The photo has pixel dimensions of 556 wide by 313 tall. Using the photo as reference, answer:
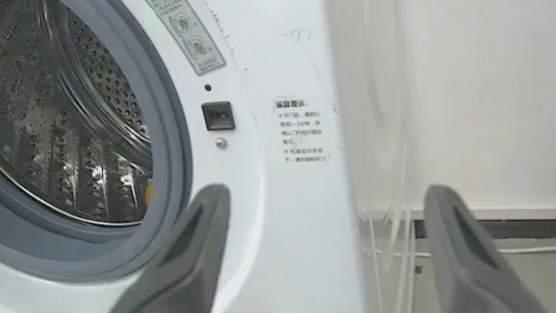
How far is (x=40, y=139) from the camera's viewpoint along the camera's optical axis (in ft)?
2.115

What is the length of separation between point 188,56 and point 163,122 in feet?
0.196

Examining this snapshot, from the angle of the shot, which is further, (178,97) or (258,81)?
(178,97)

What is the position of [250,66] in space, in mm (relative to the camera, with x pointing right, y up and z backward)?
(-18, 60, -328)

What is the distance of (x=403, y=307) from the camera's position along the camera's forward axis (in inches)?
25.38

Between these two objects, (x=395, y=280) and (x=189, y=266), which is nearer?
(x=189, y=266)

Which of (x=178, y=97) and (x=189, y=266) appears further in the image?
(x=178, y=97)

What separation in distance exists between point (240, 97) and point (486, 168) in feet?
2.133

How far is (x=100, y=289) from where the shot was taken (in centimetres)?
51.0

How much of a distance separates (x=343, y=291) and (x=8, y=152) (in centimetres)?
46.4

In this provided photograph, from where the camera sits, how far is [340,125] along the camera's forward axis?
32.9 cm

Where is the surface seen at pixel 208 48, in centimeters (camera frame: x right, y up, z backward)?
(-4.9, 7.7, -35.3)

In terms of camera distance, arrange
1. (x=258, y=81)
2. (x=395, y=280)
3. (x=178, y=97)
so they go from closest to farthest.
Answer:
(x=258, y=81) → (x=178, y=97) → (x=395, y=280)

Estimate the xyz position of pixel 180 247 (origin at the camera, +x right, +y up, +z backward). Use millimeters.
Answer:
(-19, -17, -94)

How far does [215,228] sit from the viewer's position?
0.325ft

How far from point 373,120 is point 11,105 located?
453 mm

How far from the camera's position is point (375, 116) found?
46.3 cm

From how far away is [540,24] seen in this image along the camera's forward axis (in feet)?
2.438

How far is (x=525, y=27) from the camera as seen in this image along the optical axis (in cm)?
75.1

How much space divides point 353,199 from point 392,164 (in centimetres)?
25.4

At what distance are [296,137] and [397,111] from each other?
1.226 ft

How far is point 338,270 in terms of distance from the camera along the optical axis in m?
0.379

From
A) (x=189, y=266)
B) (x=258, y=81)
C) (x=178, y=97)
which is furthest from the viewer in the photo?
(x=178, y=97)
